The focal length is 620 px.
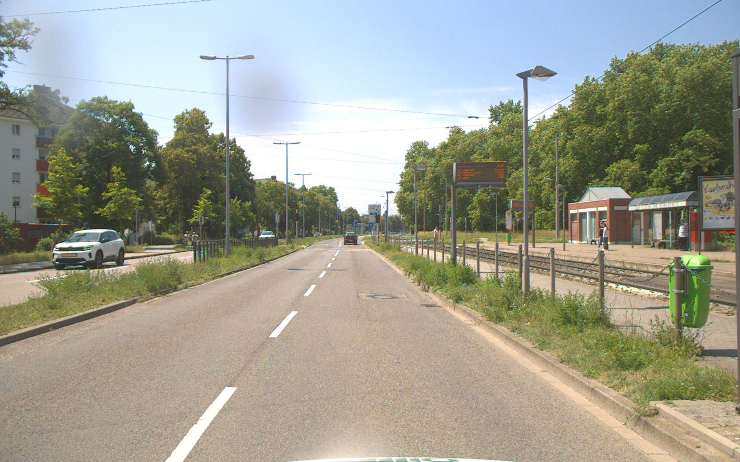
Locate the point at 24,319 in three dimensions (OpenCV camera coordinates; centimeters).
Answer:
(-552, 138, 977)

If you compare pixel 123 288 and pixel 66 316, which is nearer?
pixel 66 316

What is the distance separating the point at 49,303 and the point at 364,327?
6095 millimetres

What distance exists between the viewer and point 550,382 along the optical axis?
21.0 feet

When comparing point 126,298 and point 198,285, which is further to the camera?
point 198,285

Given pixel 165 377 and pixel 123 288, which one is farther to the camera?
pixel 123 288

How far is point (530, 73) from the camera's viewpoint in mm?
10953

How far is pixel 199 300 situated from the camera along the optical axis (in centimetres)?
1412

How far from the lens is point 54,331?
940 centimetres

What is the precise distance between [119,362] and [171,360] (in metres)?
0.59

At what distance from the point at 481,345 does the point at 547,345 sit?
1252mm

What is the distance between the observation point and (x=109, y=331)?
9.60m

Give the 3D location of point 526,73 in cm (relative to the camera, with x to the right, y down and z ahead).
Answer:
(265, -259, 1096)

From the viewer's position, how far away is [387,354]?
7916 mm

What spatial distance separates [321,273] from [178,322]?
13.5 m

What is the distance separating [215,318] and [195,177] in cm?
7006

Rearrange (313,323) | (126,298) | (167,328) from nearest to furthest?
(167,328), (313,323), (126,298)

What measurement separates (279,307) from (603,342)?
24.7 feet

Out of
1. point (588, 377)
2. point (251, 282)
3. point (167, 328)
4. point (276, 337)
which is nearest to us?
point (588, 377)

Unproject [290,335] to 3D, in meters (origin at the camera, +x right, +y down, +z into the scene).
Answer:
(-1.29, 1.55, 9.35)

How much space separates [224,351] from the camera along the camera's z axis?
805cm

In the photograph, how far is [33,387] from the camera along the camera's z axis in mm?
6100

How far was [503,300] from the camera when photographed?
10853 millimetres
